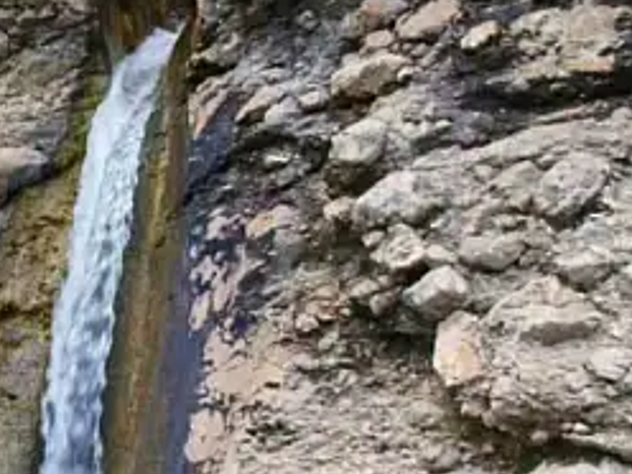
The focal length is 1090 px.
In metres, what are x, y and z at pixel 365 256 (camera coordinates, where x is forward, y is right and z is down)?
(3.88, 0.16, 0.07)

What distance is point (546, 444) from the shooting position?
10.6ft

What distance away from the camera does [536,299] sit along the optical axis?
3.35m

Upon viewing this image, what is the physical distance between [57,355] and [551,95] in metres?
2.94

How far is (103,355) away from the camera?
5.09 metres

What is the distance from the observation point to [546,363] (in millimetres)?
3231

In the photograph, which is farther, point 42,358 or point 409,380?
point 42,358

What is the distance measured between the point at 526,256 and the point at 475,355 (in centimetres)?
34

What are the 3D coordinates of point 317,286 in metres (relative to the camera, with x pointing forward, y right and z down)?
(3.97, 0.00, 0.18)

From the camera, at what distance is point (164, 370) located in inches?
169

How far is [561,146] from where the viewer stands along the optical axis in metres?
3.60

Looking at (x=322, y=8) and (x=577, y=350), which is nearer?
(x=577, y=350)

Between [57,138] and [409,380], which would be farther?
[57,138]

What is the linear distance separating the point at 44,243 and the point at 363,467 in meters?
3.00

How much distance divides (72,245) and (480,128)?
2.81m

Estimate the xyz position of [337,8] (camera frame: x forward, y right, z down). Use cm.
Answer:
(448, 7, -91)

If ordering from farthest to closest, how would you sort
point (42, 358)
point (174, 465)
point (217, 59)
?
1. point (42, 358)
2. point (217, 59)
3. point (174, 465)

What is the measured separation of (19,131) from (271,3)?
7.23 feet

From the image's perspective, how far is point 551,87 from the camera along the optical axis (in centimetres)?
373

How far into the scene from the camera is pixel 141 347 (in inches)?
182

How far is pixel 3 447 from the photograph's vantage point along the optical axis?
529 centimetres

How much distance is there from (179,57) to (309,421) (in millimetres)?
2517

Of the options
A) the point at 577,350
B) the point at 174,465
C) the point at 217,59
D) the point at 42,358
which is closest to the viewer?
the point at 577,350
